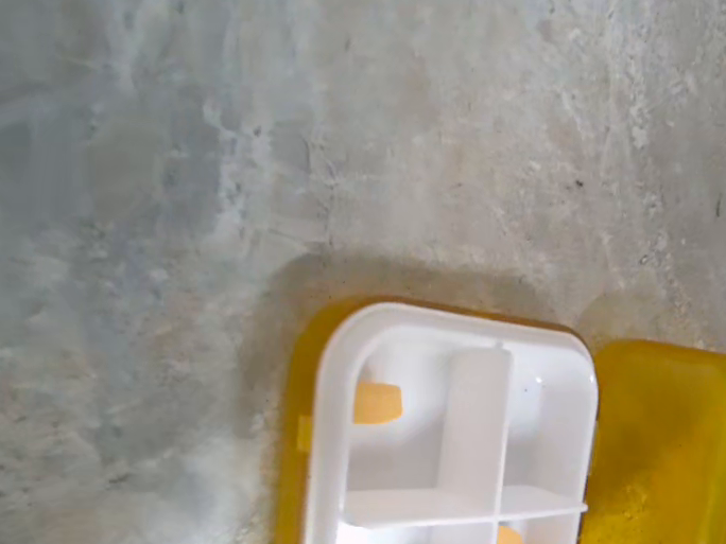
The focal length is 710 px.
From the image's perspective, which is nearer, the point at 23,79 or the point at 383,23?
the point at 23,79

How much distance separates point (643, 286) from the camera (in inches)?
6.58

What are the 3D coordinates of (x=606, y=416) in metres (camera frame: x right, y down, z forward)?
(0.059, 0.033, 0.165)

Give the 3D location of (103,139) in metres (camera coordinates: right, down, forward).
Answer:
(-0.032, -0.014, 0.108)

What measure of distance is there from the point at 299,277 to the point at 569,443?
0.069m

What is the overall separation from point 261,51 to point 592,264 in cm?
8.0

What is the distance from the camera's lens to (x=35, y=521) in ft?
0.335

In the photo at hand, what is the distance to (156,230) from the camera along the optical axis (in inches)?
4.36

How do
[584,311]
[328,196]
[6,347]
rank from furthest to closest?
[584,311]
[328,196]
[6,347]

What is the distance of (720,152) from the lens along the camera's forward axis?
0.596 ft

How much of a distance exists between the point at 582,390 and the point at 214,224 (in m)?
0.082

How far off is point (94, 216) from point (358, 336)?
1.64 inches

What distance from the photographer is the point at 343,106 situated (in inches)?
4.93

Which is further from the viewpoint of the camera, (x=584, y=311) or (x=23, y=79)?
(x=584, y=311)

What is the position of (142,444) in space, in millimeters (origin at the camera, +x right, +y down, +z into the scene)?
(-31, 24, 109)

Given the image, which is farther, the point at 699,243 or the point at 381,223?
the point at 699,243

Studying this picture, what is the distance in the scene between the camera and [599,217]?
158mm

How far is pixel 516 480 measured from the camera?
0.479 feet

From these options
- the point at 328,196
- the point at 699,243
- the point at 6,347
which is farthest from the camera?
the point at 699,243

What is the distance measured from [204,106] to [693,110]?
12.0 cm

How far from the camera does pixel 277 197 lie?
12.0cm

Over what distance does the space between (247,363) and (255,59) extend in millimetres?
41

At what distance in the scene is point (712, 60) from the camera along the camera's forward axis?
0.177 metres
